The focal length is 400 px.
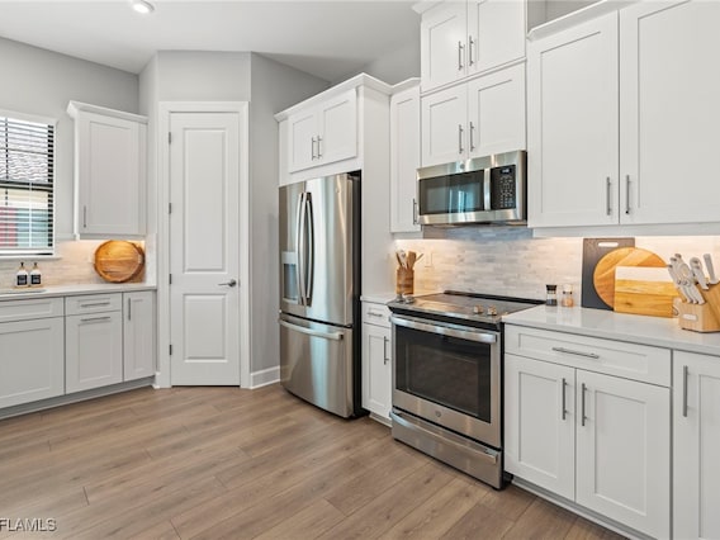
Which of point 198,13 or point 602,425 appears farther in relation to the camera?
point 198,13

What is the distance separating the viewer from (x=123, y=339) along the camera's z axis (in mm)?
3638

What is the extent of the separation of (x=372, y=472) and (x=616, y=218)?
1899mm

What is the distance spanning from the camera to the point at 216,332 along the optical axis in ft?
12.3

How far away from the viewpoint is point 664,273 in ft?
6.48

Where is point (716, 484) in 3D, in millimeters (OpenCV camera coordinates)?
(1349, 812, 1454)

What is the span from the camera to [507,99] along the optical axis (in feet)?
7.59

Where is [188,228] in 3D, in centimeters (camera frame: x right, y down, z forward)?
(-158, -38, 373)

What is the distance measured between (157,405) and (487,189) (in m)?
3.08

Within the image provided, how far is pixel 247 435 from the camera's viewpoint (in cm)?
279

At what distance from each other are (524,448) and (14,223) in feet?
14.4

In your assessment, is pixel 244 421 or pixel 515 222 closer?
pixel 515 222

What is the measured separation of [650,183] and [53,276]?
4.63 metres

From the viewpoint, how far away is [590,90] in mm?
1982

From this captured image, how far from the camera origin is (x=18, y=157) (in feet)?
11.9

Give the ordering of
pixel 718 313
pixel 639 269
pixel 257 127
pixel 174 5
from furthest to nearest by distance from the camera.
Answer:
pixel 257 127, pixel 174 5, pixel 639 269, pixel 718 313

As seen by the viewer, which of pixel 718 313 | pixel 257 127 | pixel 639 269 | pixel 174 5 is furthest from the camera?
pixel 257 127

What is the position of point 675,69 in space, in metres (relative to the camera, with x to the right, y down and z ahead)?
(1.40, -0.89, 1.72)

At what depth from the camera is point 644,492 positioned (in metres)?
1.62

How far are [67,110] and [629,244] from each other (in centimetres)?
473

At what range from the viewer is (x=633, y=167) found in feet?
6.08

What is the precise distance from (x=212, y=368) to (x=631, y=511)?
3282 millimetres

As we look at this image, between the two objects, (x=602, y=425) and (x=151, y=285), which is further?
(x=151, y=285)
